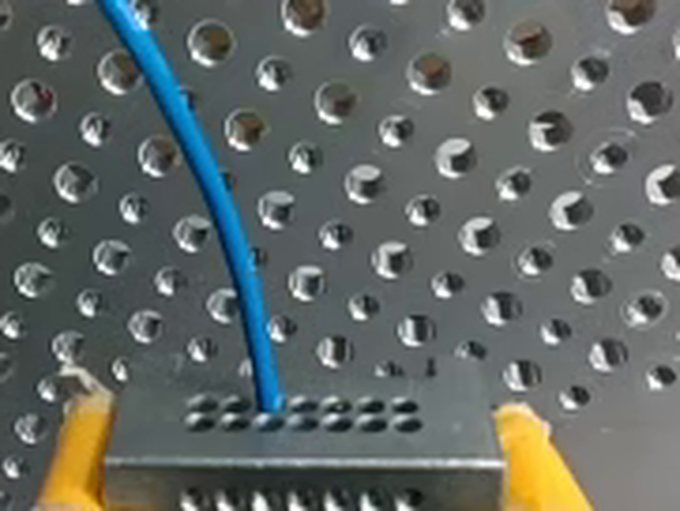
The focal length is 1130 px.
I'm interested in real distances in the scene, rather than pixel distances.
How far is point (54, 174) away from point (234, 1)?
0.055 meters

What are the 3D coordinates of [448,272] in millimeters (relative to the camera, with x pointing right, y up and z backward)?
(25, -4, -256)

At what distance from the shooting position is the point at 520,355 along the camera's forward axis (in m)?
0.263

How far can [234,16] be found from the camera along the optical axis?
22.2 centimetres

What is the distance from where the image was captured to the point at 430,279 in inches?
9.95

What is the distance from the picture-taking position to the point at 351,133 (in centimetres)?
23.5

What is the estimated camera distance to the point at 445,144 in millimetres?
242

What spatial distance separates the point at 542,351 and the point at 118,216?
0.101m

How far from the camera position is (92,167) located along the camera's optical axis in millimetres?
239

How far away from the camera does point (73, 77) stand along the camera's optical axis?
0.229 meters

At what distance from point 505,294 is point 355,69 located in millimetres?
66

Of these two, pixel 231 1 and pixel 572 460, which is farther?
pixel 572 460

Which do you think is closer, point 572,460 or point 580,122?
point 580,122

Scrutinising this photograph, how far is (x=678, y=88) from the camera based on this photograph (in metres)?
0.229

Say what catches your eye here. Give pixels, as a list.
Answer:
- connector [298,441]

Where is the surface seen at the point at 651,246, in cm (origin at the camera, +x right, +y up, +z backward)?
(6.7, 0.2, -24.7)

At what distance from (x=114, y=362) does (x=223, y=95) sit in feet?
0.244

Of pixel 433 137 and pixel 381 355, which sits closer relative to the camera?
pixel 433 137
